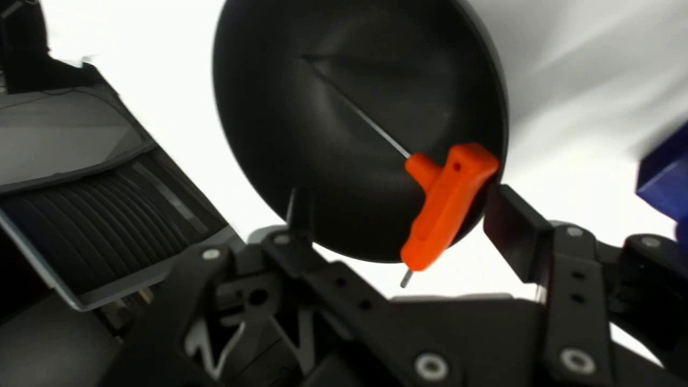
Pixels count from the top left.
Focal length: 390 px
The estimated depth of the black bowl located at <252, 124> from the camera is 29.9 centimeters.
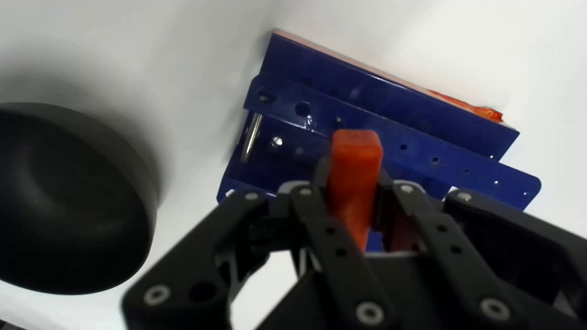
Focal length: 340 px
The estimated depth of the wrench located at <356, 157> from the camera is 13.7 centimeters.
